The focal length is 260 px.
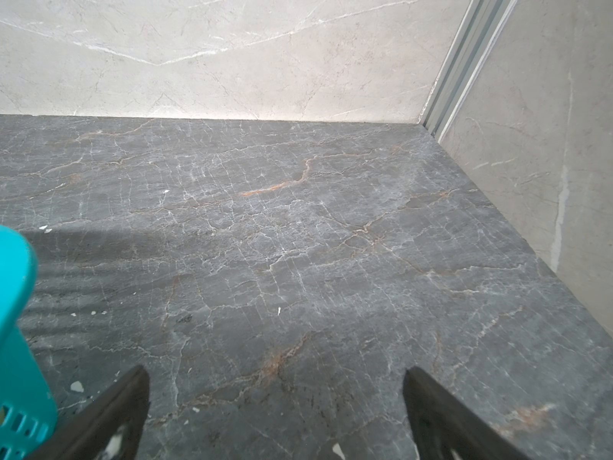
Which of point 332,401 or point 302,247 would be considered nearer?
point 332,401

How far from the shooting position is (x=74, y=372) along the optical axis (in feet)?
0.470

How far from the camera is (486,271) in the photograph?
24.9cm

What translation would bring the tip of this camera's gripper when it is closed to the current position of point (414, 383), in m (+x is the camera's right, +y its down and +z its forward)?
(0.045, -0.002, -0.003)

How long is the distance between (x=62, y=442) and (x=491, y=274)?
29.5cm

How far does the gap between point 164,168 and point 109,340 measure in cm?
18.6

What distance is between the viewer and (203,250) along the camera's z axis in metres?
0.218

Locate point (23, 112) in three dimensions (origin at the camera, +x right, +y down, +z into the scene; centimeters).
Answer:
(-42.3, -16.4, 34.2)

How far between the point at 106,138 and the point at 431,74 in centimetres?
47.7

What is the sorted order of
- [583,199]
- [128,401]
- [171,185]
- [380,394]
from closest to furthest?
[128,401], [380,394], [171,185], [583,199]

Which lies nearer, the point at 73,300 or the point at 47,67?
the point at 73,300

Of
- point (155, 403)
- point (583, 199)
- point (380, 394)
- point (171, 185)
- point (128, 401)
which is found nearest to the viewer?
point (128, 401)

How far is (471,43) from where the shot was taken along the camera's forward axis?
1.294 feet

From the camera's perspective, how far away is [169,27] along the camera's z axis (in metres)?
0.317

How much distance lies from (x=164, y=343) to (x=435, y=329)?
0.195 metres

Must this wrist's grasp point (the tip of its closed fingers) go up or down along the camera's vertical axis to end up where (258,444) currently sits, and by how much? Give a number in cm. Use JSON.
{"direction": "down", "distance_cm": 6.0}

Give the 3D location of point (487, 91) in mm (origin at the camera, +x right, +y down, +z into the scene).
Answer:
(258, -186, 399)

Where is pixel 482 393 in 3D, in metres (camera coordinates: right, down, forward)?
(0.113, 0.099, 0.181)

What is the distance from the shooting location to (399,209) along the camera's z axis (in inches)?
11.41

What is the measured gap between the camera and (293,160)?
1.065 feet

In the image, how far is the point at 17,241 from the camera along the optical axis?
0.275 feet

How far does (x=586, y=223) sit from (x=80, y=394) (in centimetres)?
46.3

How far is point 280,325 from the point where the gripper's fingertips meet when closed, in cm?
9.3

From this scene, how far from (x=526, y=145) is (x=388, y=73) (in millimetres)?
202

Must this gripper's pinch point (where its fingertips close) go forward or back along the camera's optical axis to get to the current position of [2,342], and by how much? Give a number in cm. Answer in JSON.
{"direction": "back", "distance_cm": 2.8}

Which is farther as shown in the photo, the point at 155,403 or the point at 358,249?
the point at 358,249

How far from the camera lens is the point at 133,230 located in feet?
0.722
